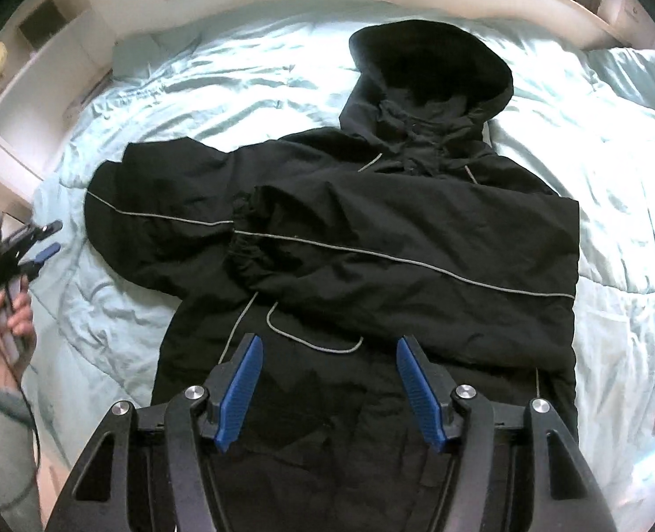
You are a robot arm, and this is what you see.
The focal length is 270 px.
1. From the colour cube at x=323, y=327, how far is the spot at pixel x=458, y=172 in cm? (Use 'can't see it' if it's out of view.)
can't see it
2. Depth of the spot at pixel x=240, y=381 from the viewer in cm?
8.5 cm
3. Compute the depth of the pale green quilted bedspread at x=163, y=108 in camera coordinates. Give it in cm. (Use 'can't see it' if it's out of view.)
45.5 cm
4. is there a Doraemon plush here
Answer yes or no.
no
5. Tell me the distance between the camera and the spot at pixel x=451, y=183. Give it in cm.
29.0 cm
